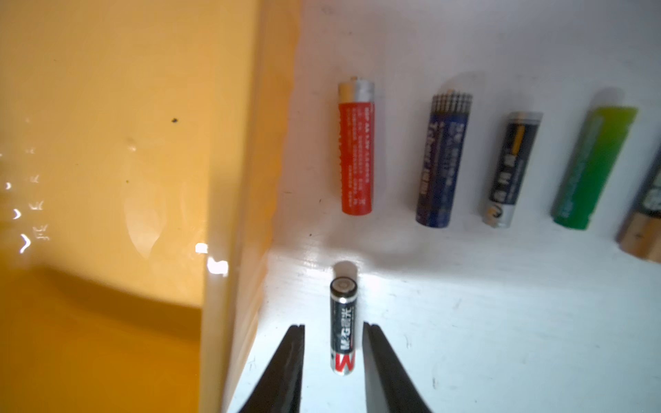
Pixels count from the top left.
How long is the black battery located at (343, 329) physically? A rough figure will do. Reply in plain English. Tip to tip, the black battery located at (343, 329) measures about 5 centimetres.
Work out which of the red battery located at (355, 157) and the black battery located at (343, 329) is closer to the camera. Reply in plain English. Measured from the camera, the closer of the red battery located at (355, 157) and the black battery located at (343, 329) is the red battery.
